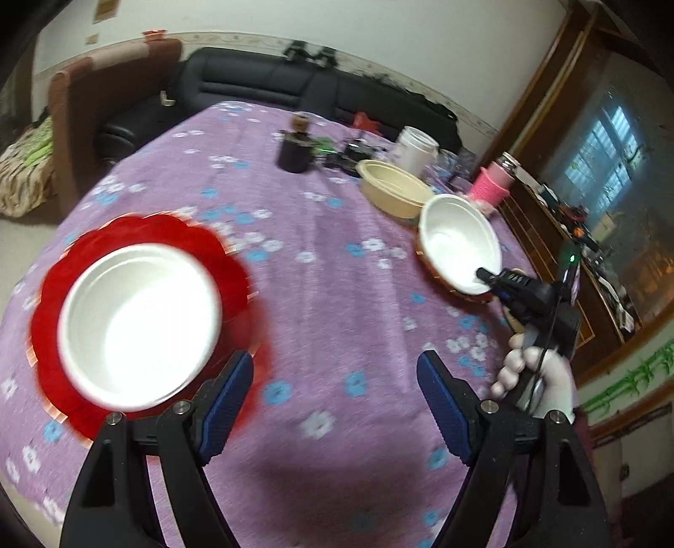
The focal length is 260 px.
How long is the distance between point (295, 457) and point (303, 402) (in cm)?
4.6

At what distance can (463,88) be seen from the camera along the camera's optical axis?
48.12 inches

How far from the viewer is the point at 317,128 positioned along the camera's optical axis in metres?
0.549

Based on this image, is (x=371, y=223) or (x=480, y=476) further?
(x=371, y=223)

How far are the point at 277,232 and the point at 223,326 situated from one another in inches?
5.59

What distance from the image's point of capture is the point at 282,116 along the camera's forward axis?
0.552m

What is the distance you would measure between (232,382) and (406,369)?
19.8 cm

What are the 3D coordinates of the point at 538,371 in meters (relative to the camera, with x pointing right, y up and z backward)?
(0.201, -0.086, -0.188)

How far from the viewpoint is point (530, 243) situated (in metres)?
0.975

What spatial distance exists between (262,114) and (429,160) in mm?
418

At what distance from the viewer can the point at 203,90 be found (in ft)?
3.326

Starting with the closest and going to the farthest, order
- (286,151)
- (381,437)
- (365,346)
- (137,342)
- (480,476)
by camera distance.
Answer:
1. (480,476)
2. (137,342)
3. (381,437)
4. (365,346)
5. (286,151)

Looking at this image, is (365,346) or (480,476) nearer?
(480,476)

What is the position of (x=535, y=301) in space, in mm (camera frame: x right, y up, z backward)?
(209, -18, -211)

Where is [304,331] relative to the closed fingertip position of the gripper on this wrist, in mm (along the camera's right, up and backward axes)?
(-28, -9, -103)

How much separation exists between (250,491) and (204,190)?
0.338 metres

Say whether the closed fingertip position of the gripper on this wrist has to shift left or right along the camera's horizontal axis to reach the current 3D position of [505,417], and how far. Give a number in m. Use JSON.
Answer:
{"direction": "right", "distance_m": 0.056}

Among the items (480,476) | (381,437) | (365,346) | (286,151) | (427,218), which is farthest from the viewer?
(286,151)

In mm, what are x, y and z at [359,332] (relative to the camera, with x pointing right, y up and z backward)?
(24, -48, -253)

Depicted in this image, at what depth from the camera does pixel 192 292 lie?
171 millimetres

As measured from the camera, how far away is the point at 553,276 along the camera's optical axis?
819mm

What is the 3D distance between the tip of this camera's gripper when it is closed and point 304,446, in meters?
0.099

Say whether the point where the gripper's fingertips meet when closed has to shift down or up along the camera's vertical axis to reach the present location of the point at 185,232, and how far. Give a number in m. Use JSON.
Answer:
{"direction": "up", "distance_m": 0.081}

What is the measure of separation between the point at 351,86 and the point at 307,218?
130.9 centimetres

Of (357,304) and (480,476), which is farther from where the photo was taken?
(357,304)

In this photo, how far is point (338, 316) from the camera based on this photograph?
0.843 ft

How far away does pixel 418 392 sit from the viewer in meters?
0.231
